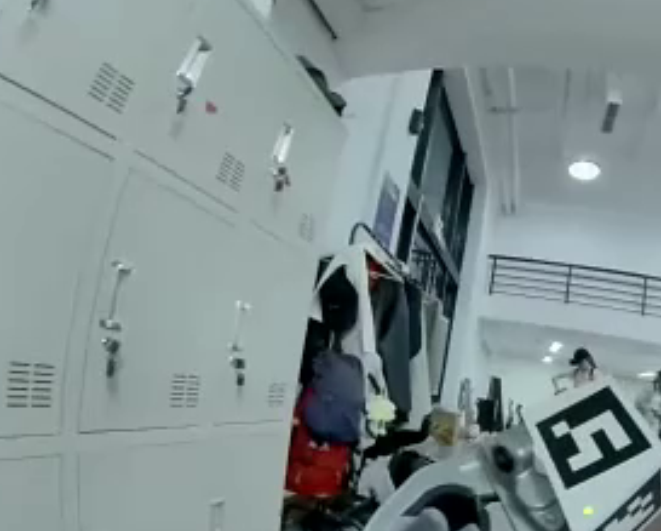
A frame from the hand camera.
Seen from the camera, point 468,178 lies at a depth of 5.61 meters.
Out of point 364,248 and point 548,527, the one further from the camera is point 364,248.
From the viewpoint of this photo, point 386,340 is 1.65 meters away.
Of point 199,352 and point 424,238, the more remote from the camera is point 424,238.
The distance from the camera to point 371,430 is 1.33 meters.
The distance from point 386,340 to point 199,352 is 1.08 meters.
